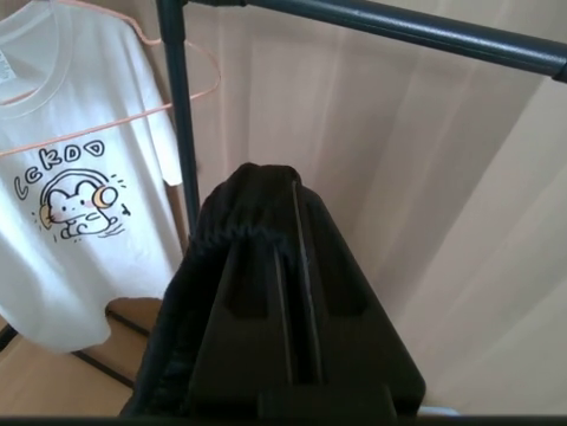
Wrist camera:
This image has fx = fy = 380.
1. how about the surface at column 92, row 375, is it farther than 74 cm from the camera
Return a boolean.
true
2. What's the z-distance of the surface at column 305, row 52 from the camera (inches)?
22 in
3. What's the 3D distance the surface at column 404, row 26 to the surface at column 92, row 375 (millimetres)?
1296 mm
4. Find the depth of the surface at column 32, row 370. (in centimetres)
114 cm
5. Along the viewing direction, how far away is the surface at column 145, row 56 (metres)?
0.62 m
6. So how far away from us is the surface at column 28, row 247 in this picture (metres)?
0.63 m
